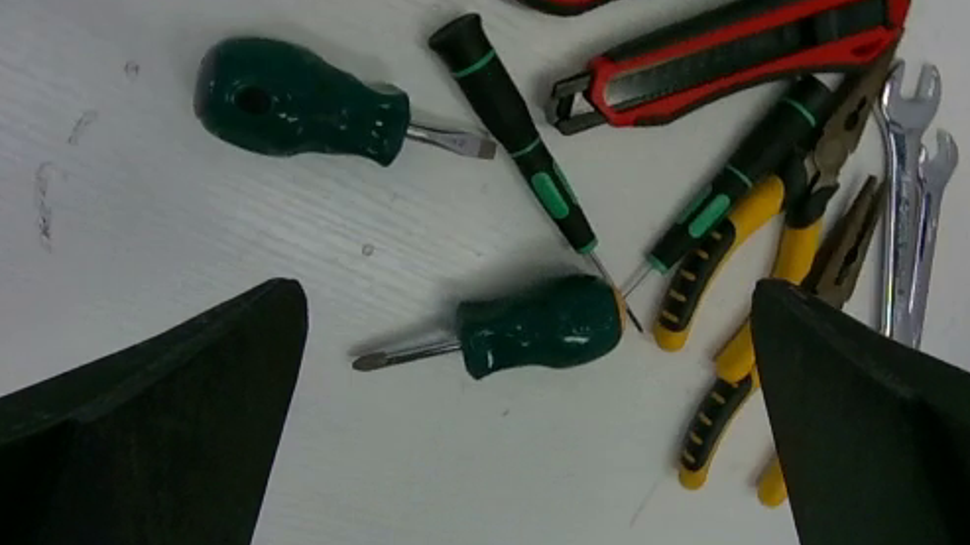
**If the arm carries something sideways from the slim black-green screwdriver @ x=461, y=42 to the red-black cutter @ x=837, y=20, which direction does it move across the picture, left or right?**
right

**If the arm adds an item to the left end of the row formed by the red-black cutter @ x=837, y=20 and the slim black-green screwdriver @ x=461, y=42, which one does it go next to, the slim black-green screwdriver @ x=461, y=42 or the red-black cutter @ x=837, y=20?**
the slim black-green screwdriver

